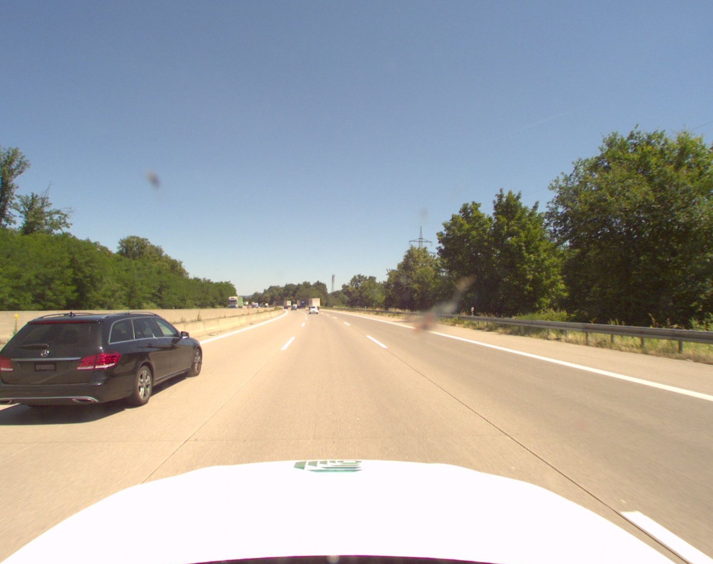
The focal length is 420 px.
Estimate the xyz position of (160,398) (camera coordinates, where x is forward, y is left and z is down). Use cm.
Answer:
(674, 336, 195)

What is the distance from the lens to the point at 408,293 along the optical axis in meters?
62.3

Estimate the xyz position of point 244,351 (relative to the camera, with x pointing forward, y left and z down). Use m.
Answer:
(14.45, 4.03, 2.44)

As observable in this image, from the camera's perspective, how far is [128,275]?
209 ft

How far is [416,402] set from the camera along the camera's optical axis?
6647 mm

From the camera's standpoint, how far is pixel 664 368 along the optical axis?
387 inches

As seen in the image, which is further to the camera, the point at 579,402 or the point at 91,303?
the point at 91,303

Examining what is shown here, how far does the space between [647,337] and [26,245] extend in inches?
2131

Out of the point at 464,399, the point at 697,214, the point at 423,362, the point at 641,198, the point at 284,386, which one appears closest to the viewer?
the point at 464,399

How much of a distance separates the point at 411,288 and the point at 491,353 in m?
49.1

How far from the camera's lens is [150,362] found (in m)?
6.65

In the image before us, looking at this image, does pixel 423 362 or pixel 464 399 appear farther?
pixel 423 362

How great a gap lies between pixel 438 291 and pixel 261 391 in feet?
138

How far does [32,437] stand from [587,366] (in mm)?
10621

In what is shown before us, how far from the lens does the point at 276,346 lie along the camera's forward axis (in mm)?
15737

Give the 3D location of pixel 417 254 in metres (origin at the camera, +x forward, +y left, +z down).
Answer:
(63.97, -8.78, -3.94)

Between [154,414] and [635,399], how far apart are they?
7.24m

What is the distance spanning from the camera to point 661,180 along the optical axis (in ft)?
62.3

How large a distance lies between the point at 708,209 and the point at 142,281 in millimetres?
80459

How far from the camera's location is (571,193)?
22921mm

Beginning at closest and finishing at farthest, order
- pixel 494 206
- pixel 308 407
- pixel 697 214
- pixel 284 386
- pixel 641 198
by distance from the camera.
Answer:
pixel 308 407 → pixel 284 386 → pixel 697 214 → pixel 641 198 → pixel 494 206

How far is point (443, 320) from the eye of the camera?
3252 centimetres

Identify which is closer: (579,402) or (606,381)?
(579,402)
